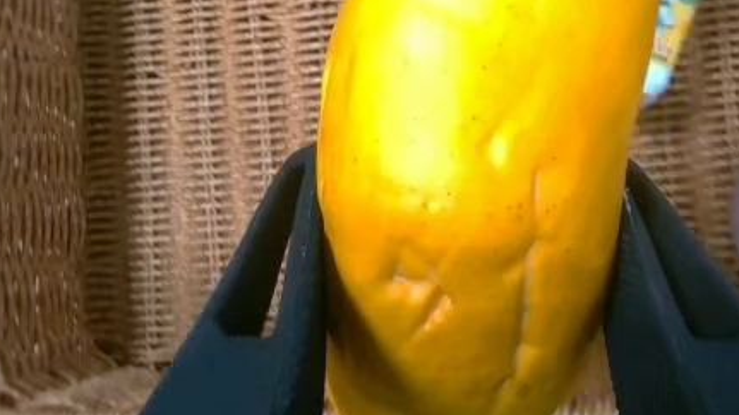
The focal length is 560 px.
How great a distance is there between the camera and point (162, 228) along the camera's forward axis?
267 millimetres

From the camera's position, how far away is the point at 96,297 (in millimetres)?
270

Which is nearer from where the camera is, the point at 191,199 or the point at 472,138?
the point at 472,138

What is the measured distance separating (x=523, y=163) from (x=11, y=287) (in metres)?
0.22

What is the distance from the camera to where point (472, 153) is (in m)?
0.09

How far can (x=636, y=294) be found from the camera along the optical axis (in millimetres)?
96

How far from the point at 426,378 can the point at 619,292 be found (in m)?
0.04

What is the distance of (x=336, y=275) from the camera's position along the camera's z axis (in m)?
0.11

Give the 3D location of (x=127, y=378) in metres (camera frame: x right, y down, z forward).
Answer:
(-0.101, 0.071, 0.245)

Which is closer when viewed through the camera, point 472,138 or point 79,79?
point 472,138

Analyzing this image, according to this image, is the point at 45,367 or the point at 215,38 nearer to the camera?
the point at 45,367

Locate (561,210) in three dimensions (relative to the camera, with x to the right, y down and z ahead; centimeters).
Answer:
(3.1, 0.0, 8.9)

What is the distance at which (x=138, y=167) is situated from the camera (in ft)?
0.89

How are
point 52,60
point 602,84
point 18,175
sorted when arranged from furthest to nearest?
point 52,60
point 18,175
point 602,84

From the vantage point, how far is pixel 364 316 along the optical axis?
0.341 ft

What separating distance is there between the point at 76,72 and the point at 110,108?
2.2 cm

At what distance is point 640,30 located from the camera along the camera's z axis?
3.47 inches

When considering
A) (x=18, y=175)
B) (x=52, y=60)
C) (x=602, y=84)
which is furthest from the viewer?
(x=52, y=60)

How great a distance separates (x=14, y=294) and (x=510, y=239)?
216mm

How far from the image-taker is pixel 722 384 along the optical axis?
77 mm

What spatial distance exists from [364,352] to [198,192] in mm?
179

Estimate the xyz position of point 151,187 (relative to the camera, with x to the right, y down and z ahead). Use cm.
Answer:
(-10.1, -0.9, 26.9)

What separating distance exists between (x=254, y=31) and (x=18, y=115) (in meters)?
0.10
